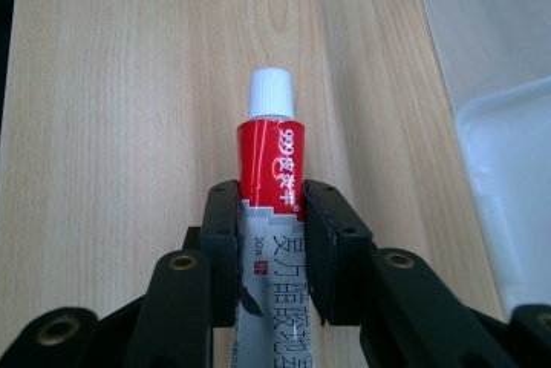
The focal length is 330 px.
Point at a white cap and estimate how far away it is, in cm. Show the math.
Location: (271, 94)
Endpoints: (250, 93), (291, 93)
Size in the image = 291 − 250 = 41 px
True size ≈ 1.3 cm
Distance from the camera = focal length × true size / size in the image = 330 × 1.3 / 41 = 10.5 cm
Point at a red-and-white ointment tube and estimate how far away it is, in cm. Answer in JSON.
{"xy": [271, 164], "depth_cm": 9.3}
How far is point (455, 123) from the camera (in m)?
0.149
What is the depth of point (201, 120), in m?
0.147
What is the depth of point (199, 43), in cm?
15.6
